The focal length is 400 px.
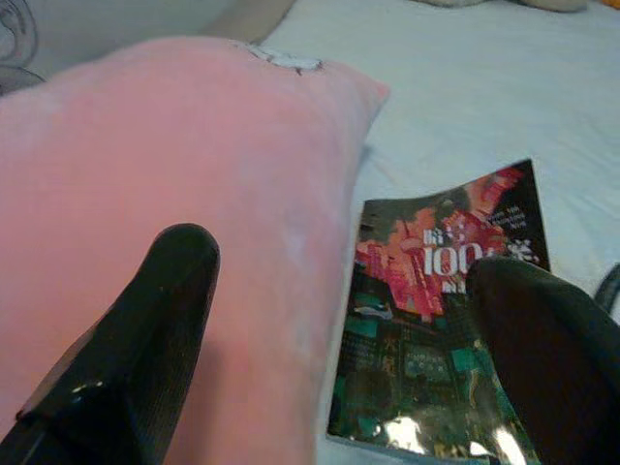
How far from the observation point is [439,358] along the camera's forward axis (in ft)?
0.855

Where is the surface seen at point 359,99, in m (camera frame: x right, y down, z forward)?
(0.039, -0.112, 0.329)

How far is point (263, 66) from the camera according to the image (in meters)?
0.276

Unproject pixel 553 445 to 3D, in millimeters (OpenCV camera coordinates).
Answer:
(44, 38, 72)

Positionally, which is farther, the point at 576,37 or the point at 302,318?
the point at 576,37

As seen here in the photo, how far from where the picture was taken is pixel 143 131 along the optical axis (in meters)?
0.197

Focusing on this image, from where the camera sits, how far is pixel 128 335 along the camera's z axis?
6.2 cm

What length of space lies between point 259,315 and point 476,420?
15.8 cm

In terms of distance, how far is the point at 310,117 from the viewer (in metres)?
0.255

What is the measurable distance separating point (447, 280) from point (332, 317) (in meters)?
0.122

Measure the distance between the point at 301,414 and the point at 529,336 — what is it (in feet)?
0.350

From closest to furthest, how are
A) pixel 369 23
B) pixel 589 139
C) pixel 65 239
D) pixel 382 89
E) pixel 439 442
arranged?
pixel 65 239 < pixel 439 442 < pixel 382 89 < pixel 589 139 < pixel 369 23

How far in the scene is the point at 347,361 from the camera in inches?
10.40

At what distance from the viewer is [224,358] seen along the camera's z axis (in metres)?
0.145

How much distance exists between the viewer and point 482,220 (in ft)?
0.970

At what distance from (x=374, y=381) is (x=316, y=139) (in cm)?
15.8

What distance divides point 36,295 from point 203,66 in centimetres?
17.9

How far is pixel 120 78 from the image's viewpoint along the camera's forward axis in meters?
0.232

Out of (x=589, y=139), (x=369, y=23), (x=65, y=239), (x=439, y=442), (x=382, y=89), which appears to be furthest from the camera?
(x=369, y=23)

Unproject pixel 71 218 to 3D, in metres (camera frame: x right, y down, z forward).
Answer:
(-0.096, -0.006, 0.157)

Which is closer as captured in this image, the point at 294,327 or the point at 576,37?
the point at 294,327

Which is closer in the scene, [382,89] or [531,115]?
[382,89]

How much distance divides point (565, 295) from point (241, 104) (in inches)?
8.01
